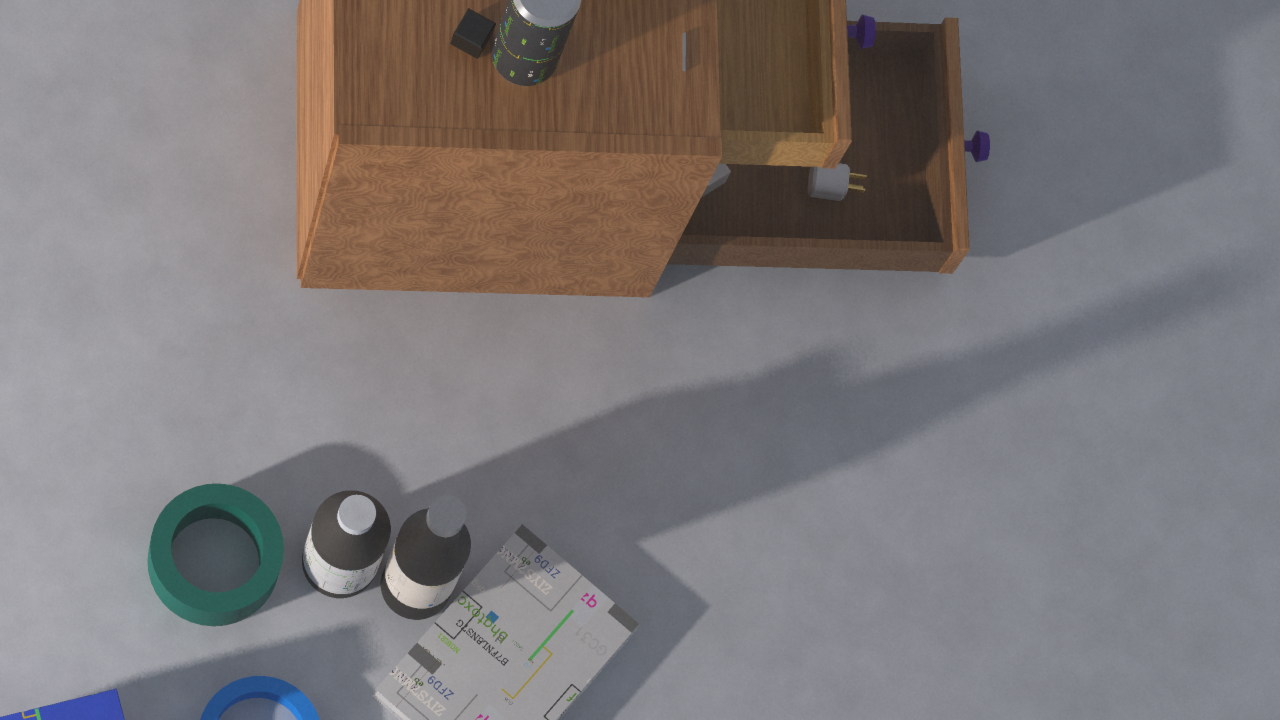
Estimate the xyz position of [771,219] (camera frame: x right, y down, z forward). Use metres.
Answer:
(0.115, -0.123, 3.679)

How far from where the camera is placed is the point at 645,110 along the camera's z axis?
3.32 m

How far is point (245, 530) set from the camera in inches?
139.31

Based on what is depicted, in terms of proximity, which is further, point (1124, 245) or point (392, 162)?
point (1124, 245)

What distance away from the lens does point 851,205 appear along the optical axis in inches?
145.48

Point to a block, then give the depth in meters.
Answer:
[473, 33], 3.293 meters

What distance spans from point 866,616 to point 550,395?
33.0 centimetres

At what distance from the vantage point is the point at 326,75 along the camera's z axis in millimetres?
3360

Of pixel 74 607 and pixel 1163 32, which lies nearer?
pixel 74 607

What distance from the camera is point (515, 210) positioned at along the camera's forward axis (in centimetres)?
343.4

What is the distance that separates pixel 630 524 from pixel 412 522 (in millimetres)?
261

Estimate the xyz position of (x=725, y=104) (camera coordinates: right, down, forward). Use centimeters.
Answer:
(6.9, -20.7, 342.6)

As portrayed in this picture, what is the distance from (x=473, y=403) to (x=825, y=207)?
1.178 feet

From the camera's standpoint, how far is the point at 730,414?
3.64m

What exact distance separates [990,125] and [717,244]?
309mm

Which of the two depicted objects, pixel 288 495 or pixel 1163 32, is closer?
pixel 288 495

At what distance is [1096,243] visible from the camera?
12.276 feet

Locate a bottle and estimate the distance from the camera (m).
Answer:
[427, 559], 3.391 m

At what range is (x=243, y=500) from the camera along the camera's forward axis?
349.9 cm
